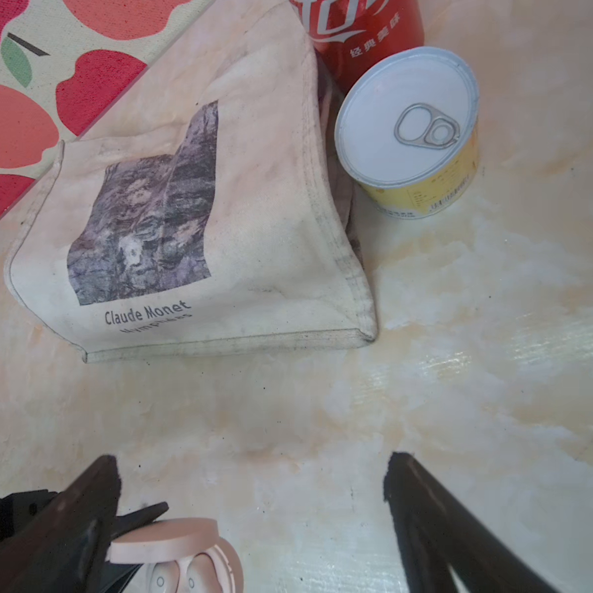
The white lid at pixel (420, 79) - right of the hand or not?
1: Yes
2: No

1

How far ahead along the tool axis is the white lid at pixel (420, 79) from the TCP?
1: 0.151 meters
2: 0.073 meters

1

